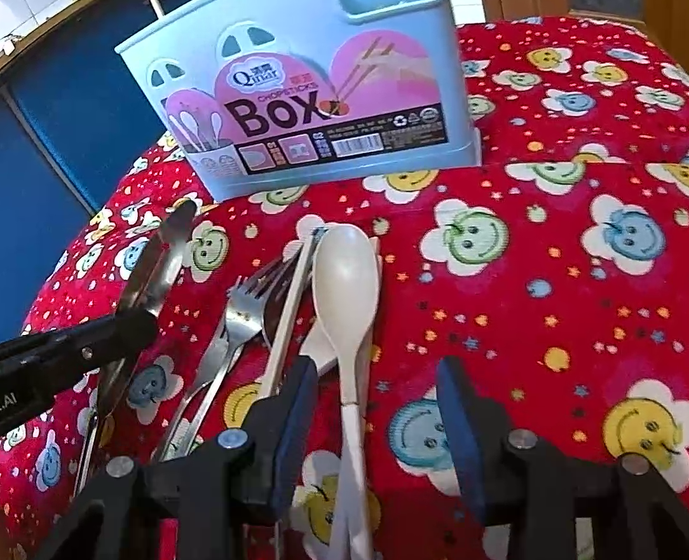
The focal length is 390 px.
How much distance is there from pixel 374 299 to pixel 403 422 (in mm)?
49

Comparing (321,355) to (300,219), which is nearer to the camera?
(321,355)

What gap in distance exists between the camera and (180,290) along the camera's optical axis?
218mm

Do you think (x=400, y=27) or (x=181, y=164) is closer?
(x=400, y=27)

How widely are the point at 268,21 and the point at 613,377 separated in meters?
0.203

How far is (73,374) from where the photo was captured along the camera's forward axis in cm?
11.7

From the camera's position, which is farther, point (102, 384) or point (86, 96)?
point (86, 96)

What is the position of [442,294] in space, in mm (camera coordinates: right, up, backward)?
(40, -6, -157)

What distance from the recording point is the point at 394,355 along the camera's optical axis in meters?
0.149

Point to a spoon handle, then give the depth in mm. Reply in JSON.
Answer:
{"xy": [354, 424], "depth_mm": 122}

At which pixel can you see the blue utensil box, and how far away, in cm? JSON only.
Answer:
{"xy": [310, 81], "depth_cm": 17.0}

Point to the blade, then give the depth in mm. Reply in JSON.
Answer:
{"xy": [157, 265], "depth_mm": 172}

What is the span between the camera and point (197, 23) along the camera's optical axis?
0.501 feet

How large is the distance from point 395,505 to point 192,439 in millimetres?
93

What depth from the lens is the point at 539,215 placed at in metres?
0.154

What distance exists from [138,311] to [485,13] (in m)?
1.389

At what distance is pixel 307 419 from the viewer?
0.098m

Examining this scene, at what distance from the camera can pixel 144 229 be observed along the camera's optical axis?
29.0 centimetres

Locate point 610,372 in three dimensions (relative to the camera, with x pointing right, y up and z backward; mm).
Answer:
(91, -33, -110)

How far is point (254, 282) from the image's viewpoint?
0.187 m
